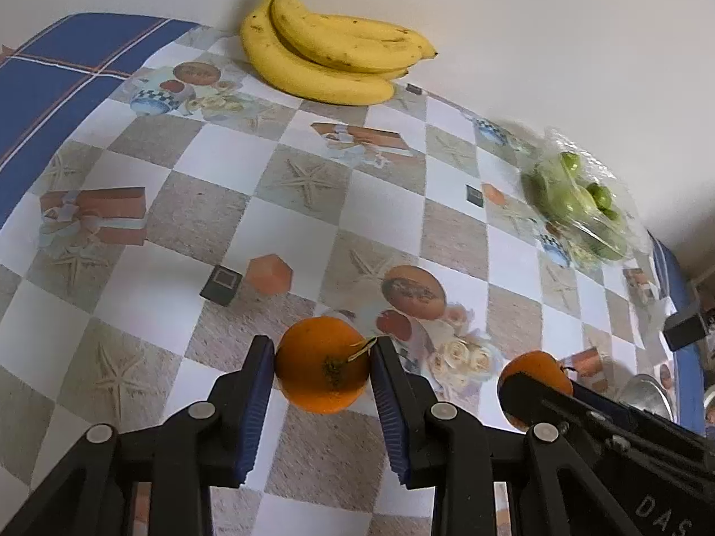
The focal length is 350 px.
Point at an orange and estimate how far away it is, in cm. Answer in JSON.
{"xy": [316, 377], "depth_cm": 11.2}
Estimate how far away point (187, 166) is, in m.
0.250
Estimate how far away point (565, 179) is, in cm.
30.3
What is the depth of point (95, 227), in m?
0.208
